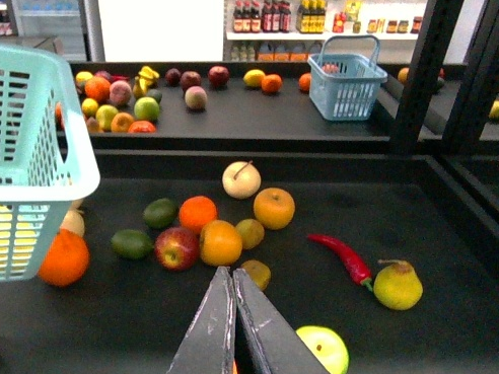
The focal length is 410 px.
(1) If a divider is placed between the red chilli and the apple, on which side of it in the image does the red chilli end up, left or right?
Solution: right
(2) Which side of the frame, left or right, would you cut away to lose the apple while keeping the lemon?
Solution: left
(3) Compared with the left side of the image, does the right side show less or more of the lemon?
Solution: more
